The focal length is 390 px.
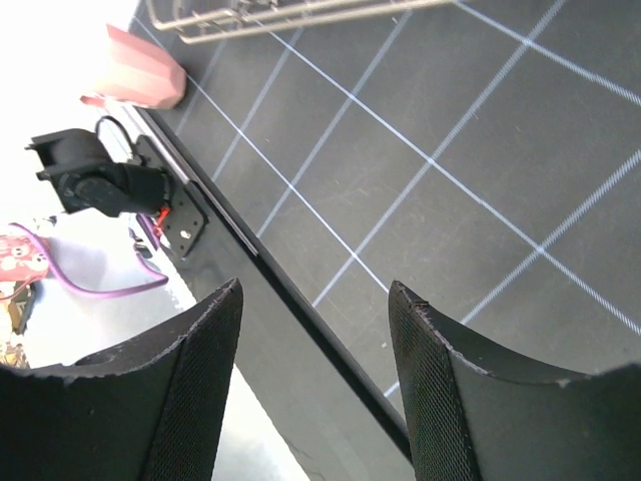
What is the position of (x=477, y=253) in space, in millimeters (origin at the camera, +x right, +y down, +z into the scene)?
(121, 10, 305)

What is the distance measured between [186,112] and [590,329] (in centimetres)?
50.0

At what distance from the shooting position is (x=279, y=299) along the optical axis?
41.7cm

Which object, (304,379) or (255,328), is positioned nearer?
(304,379)

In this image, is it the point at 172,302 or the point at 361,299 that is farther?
the point at 172,302

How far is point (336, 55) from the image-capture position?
1.257ft

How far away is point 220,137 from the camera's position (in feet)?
1.572

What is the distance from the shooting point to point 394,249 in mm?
345

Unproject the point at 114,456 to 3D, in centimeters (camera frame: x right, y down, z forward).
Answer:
(-3.3, 3.4, 6.1)

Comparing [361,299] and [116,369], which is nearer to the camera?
[116,369]

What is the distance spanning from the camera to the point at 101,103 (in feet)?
2.071

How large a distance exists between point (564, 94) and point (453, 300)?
0.169 m

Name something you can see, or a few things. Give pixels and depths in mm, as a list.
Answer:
- mat (315, 291): 393 mm

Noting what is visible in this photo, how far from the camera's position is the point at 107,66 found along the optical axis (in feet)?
1.427

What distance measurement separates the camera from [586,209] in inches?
10.39

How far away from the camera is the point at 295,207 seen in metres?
0.409

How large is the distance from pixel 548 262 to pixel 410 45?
0.212 m

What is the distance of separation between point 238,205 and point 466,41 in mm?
284
